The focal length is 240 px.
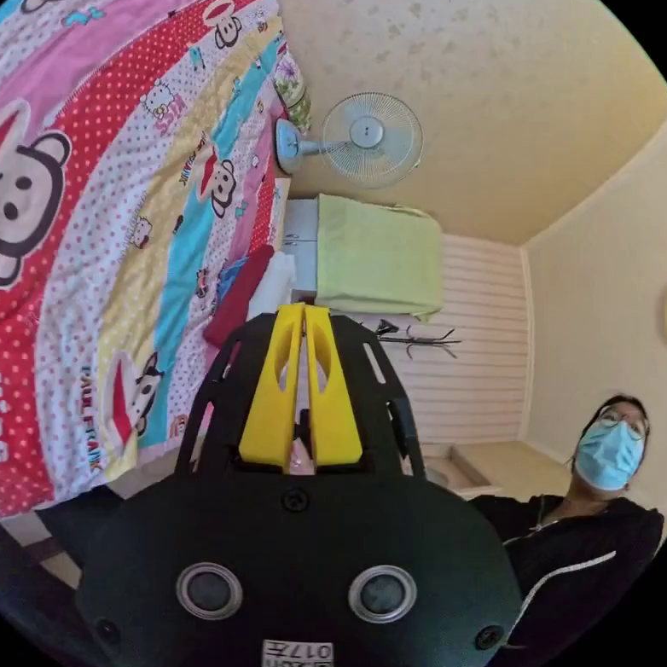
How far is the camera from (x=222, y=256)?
2.017ft

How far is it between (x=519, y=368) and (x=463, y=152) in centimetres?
250.6

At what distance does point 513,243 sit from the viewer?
245.3cm

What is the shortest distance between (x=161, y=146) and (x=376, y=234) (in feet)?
6.51

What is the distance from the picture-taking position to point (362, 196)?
2.04 m

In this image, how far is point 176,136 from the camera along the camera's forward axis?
321 millimetres

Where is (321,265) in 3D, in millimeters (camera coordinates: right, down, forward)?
(-92, -567, 1969)

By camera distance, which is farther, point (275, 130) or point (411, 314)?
point (411, 314)

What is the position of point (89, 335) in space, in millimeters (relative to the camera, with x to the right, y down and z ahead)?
(-366, 13, 246)

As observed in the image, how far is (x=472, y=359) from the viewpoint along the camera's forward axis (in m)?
2.49

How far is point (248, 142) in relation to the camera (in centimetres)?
63.0

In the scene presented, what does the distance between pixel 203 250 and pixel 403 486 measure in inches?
24.79

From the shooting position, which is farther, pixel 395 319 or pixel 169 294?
pixel 395 319

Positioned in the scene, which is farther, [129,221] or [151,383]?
[151,383]

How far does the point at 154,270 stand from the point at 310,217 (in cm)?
189.1

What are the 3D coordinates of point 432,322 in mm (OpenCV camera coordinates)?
(1057, -100, 2461)

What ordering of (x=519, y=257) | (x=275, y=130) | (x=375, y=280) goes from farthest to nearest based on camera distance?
(x=519, y=257) → (x=375, y=280) → (x=275, y=130)

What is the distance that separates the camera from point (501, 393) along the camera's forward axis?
2.50 meters

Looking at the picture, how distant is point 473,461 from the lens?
6.869ft

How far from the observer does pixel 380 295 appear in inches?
80.50

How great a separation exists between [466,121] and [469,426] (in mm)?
2905

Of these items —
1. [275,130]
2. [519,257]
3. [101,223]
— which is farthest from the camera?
[519,257]

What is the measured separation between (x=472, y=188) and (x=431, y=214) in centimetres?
57.1
